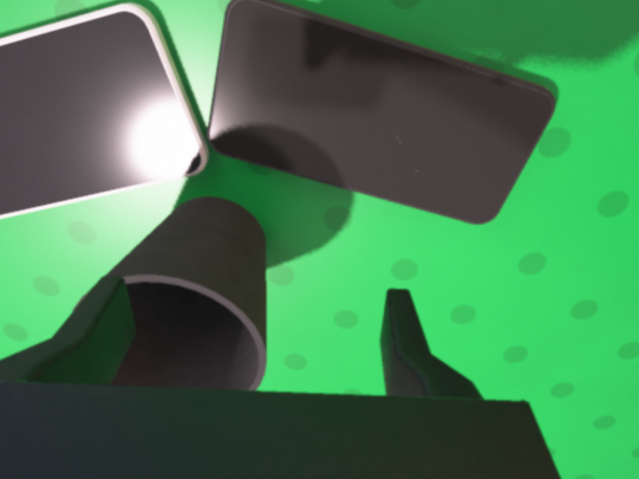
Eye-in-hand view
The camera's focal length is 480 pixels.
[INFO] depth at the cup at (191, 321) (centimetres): 24.9
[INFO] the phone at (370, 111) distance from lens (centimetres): 21.1
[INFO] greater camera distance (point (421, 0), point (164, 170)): point (164, 170)
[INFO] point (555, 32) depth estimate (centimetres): 19.8
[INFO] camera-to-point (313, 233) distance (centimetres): 25.6
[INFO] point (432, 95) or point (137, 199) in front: point (432, 95)
